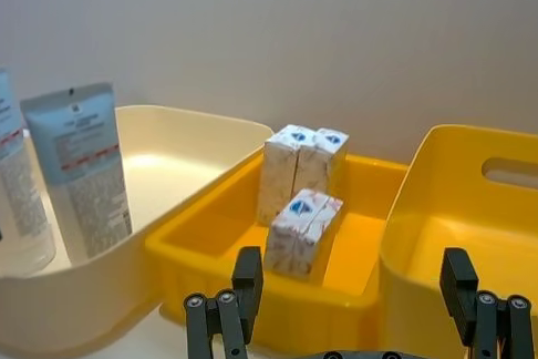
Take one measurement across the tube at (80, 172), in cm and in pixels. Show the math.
True size ≈ 5.7 cm
Edges: (46, 184), (121, 160)
Apparent size = sqrt((121 - 46)^2 + (184 - 160)^2) = 79 px
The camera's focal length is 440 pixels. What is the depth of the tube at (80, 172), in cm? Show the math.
Distance = focal length * true size / apparent size = 440 * 5.7 / 79 = 31.7 cm
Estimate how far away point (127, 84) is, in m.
0.621
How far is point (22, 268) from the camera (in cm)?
38.7
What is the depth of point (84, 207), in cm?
32.6
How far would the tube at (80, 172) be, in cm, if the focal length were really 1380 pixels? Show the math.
Distance = focal length * true size / apparent size = 1380 * 5.7 / 79 = 99.6 cm
